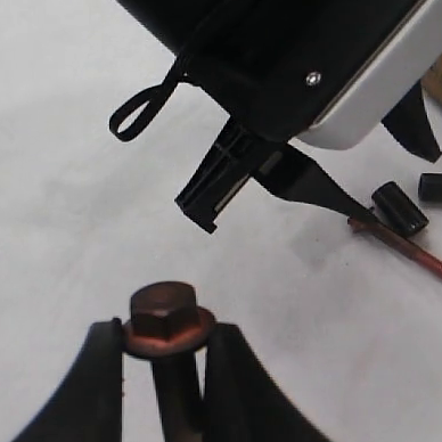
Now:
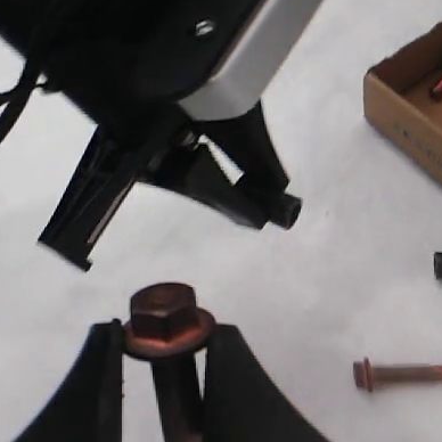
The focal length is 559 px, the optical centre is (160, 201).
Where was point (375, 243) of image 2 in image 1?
[364, 158]
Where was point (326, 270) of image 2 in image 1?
hidden
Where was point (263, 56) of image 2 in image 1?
moved
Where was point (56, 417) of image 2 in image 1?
on the gripper
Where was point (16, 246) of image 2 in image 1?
out of view
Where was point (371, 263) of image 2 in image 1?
[358, 178]
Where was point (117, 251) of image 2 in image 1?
[97, 146]
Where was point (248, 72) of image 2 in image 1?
moved
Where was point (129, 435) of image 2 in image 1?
on the gripper
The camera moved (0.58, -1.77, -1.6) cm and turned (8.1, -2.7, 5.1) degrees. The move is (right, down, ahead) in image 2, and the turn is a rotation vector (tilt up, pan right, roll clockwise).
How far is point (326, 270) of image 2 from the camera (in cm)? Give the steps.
Match in image 1: hidden, so can't triangulate
Estimated depth ≈ 39.9 cm
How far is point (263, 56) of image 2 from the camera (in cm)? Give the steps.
Match in image 1: it moved, so can't triangulate
Estimated depth ≈ 14.4 cm
